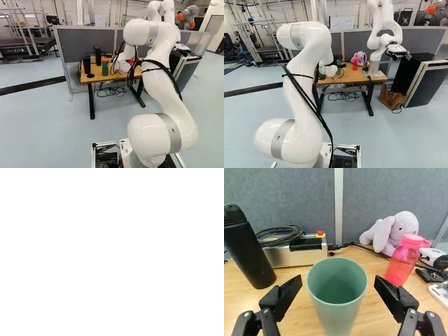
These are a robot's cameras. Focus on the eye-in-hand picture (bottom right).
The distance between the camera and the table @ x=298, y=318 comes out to 0.23 m.
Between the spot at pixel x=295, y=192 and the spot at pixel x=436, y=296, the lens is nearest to the spot at pixel x=436, y=296.
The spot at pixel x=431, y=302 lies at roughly 0.25 m from the camera.
